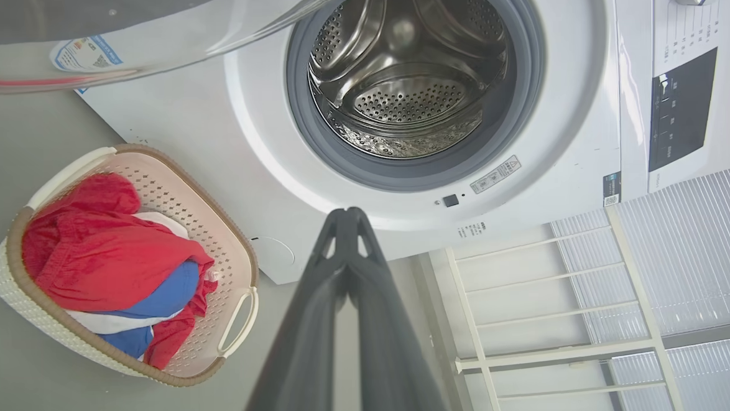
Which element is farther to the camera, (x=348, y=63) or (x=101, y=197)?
(x=348, y=63)

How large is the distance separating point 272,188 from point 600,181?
0.52 metres

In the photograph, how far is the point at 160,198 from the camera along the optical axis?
1.574 ft

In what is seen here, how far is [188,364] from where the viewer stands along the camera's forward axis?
0.42 meters

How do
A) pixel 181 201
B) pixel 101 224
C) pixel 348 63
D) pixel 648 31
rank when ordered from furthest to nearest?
pixel 348 63 > pixel 181 201 > pixel 101 224 > pixel 648 31

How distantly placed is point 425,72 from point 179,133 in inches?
22.24

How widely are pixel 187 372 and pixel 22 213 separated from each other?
270 millimetres

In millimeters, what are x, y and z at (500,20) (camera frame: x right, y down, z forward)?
(160, -220, 352)

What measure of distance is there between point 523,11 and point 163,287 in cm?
57.6

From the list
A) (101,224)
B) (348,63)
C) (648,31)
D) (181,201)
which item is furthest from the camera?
(348,63)

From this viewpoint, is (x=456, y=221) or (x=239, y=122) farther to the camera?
(x=456, y=221)

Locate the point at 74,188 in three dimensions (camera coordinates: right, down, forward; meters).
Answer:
(-0.386, -0.023, 0.388)

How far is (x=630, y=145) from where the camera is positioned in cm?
41.7

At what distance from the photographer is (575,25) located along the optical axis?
1.112 feet

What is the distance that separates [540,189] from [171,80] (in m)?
0.57

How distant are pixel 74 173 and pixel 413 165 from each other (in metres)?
0.45

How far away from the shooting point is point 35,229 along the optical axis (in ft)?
1.15

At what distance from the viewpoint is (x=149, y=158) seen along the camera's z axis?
0.42m

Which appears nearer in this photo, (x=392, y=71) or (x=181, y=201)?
(x=181, y=201)

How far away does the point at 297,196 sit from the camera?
536 mm

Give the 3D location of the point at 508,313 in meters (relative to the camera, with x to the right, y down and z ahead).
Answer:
(0.804, 0.605, 1.724)

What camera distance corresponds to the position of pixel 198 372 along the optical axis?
0.40 meters

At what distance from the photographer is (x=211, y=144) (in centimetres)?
48.6
